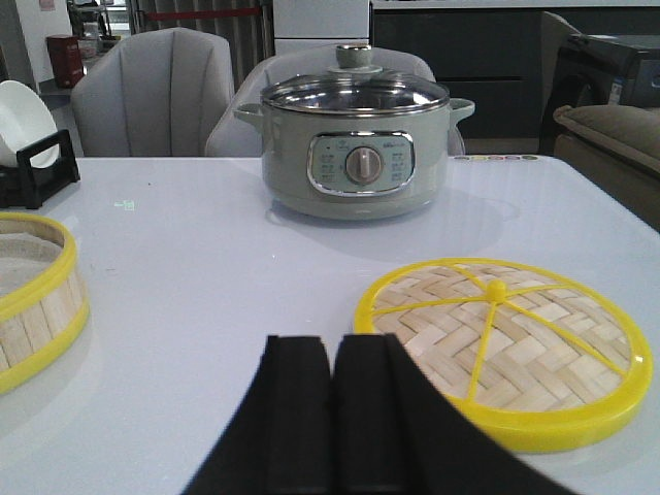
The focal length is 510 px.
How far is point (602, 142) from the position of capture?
1.390m

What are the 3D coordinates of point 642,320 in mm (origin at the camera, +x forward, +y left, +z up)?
(442, -273, -73)

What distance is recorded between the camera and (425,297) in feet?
1.367

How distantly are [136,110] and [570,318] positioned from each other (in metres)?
1.390

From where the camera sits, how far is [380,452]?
8.0 cm

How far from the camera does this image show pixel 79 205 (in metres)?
0.691

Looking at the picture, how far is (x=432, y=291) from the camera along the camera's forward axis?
16.66 inches

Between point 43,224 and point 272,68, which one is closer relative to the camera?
point 43,224

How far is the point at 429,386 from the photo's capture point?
0.295ft

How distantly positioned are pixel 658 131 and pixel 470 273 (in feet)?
3.517

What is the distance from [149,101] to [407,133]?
3.697ft

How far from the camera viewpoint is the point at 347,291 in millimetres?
488

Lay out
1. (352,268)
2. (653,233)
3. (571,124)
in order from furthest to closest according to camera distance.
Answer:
(571,124), (653,233), (352,268)

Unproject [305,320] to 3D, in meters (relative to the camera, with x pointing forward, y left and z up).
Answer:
(0.446, 0.018, -0.074)

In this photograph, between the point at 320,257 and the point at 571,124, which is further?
the point at 571,124

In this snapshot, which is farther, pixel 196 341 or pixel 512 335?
pixel 196 341

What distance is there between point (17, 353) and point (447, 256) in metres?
0.402

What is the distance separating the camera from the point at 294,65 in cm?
99.1

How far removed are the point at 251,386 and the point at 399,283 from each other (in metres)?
0.367

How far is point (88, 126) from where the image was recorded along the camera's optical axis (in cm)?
143.8

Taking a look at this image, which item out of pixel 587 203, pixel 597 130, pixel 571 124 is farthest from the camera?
pixel 571 124

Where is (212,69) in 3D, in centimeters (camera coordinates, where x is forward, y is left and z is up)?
(137.6, 30.6, 44.7)

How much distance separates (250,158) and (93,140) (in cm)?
79.8
